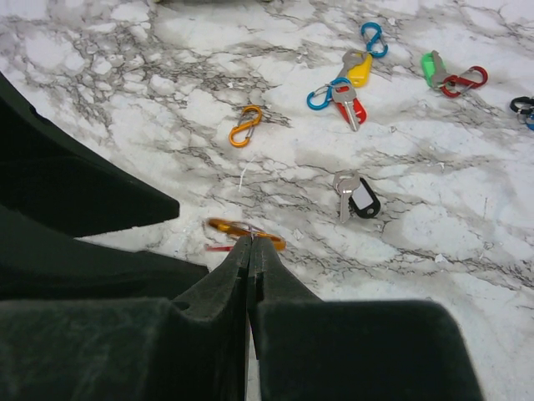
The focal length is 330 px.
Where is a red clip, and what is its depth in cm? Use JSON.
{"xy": [455, 79], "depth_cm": 33.4}
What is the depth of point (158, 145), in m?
0.355
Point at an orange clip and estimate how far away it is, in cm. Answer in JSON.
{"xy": [251, 124], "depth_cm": 34.6}
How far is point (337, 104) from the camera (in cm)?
34.2
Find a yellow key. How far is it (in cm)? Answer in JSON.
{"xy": [359, 74], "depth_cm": 35.5}
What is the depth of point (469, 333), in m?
0.254
